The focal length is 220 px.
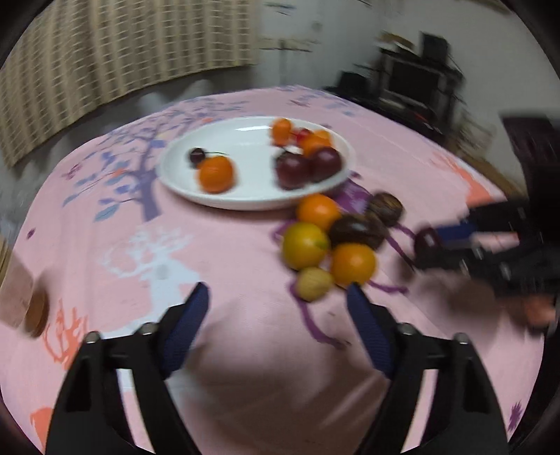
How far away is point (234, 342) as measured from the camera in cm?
13.1

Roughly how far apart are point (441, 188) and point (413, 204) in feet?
0.29

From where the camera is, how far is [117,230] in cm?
20.0

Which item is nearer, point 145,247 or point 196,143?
point 145,247

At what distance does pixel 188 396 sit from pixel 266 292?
99 millimetres

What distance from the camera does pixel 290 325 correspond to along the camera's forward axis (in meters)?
0.14

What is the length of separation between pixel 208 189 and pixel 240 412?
0.674 feet

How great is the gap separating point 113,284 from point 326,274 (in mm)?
188

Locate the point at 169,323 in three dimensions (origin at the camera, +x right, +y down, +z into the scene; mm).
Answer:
(-43, 37, 72)

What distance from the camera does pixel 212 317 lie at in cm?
14.4

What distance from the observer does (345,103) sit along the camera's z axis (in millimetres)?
502

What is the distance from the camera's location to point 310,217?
182 millimetres

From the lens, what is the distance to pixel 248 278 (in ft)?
0.55

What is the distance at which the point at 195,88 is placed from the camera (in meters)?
0.86

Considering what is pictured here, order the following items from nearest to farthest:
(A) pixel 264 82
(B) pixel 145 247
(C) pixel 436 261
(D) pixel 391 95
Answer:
(C) pixel 436 261
(B) pixel 145 247
(A) pixel 264 82
(D) pixel 391 95

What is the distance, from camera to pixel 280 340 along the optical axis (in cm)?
13.4

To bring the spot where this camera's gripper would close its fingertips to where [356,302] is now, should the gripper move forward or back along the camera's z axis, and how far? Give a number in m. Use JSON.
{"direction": "back", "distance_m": 0.034}

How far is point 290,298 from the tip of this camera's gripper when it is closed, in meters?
0.03

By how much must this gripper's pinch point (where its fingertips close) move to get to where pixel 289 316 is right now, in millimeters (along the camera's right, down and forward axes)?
(10, 27, 16)

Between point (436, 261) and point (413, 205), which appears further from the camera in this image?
point (413, 205)

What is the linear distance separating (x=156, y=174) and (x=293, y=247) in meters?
0.24

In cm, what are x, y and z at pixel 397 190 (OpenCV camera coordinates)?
(16.0, -5.3, 25.1)

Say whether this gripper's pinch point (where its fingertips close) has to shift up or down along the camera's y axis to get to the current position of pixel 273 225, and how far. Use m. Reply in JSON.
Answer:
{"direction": "up", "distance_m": 0.039}

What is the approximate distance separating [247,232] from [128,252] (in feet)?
0.41

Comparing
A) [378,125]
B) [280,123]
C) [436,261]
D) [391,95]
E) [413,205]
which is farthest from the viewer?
[391,95]

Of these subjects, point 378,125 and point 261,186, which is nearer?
point 261,186

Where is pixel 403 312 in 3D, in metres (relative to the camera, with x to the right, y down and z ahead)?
(0.101, 0.065, 0.141)
